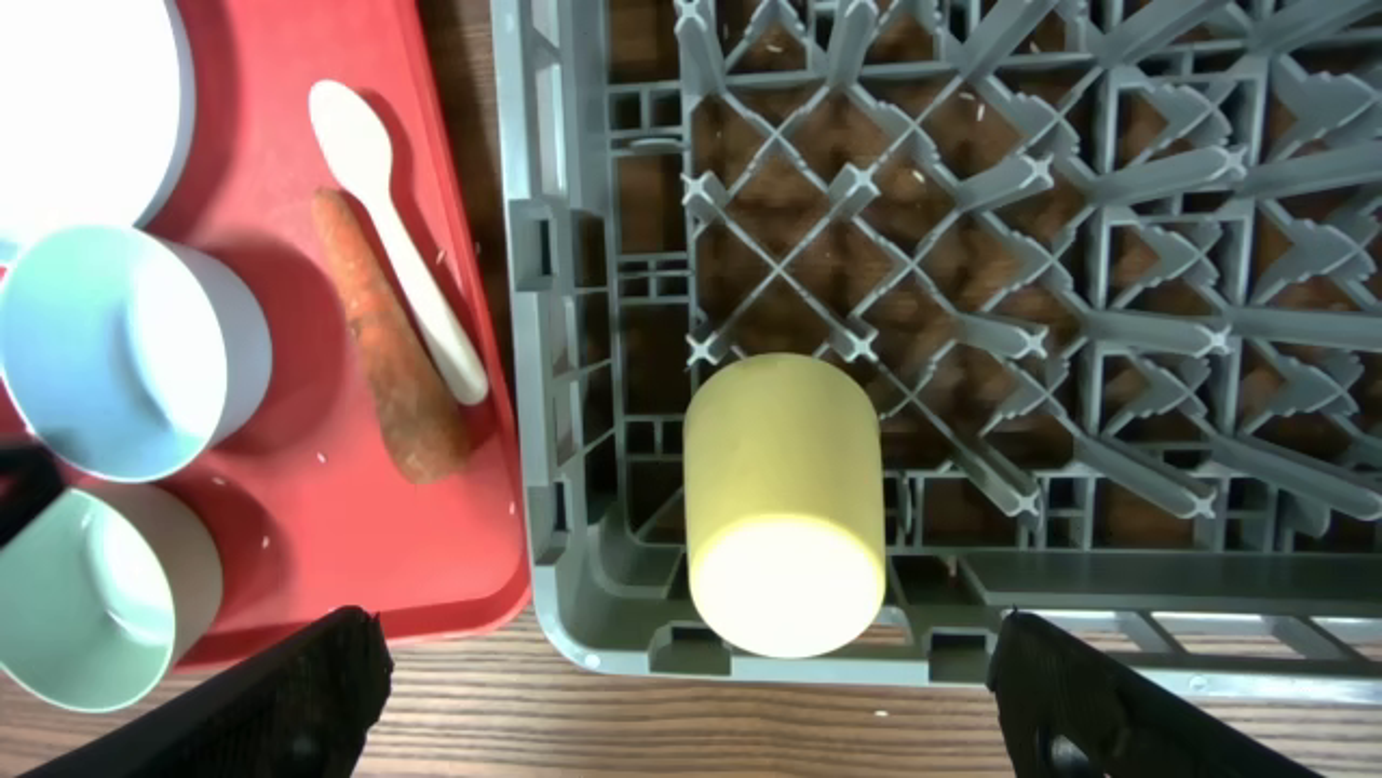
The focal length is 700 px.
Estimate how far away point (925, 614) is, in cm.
26.0
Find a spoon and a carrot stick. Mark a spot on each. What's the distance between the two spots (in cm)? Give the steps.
Spoon: at (353, 137), depth ~ 31.8 cm
Carrot stick: at (415, 407), depth ~ 30.8 cm
Difference in the image plane ~ 12.7 cm
Depth difference = 31.8 - 30.8 = 1.0 cm
Distance = sqrt(difference in the image plane**2 + depth difference**2) = sqrt(12.7**2 + 1.0**2) = 12.7 cm
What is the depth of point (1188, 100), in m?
0.260
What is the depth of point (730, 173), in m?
0.304
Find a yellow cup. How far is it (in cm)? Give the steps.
Position in the image: (784, 452)
Edges: (780, 355), (788, 655)
Size in the image = sqrt((788 - 780)**2 + (655 - 355)**2) = 300 px
Physical size ~ 9.2 cm
Depth = focal length * physical size / size in the image = 700 * 9.2 / 300 = 21.5 cm
